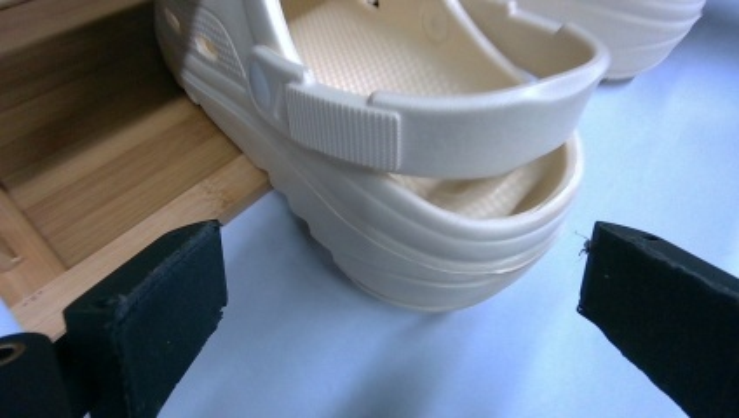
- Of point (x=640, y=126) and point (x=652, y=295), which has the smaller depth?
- point (x=652, y=295)
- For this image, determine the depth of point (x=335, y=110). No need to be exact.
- 0.09 metres
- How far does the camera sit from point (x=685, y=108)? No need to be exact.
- 0.24 metres
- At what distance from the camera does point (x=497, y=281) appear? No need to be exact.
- 0.14 metres
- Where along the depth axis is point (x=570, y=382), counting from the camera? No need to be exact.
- 0.15 metres
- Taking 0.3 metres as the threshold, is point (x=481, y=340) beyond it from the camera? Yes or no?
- no
